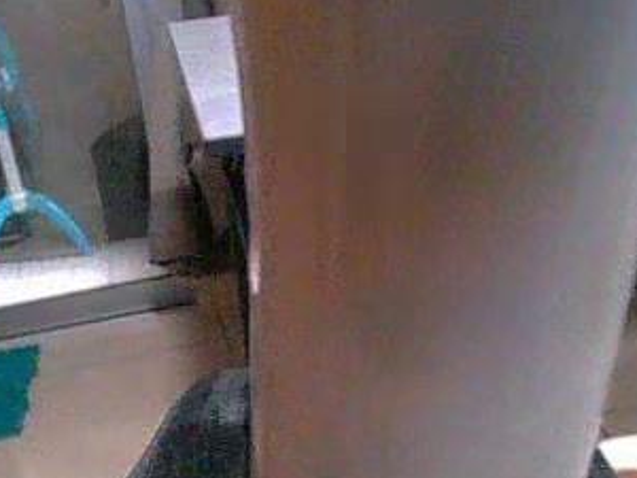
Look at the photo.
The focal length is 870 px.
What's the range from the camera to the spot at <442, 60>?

5.3 centimetres

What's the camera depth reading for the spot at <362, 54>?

5.4 centimetres

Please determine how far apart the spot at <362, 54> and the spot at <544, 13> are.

1.1 centimetres

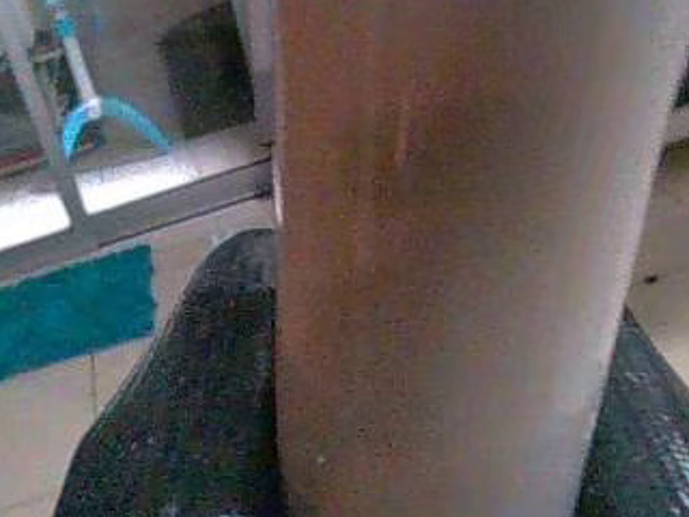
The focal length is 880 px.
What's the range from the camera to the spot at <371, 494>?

6.0 centimetres

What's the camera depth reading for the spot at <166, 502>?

5.6 centimetres

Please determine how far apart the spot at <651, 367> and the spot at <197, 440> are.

3.4 centimetres

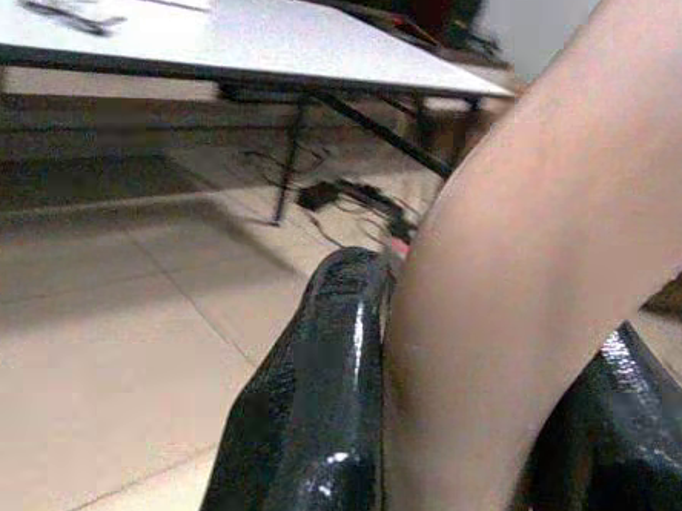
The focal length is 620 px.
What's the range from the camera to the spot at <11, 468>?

94.9 centimetres

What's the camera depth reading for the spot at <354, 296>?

7.4 centimetres

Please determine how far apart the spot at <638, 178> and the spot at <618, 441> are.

2.4 centimetres

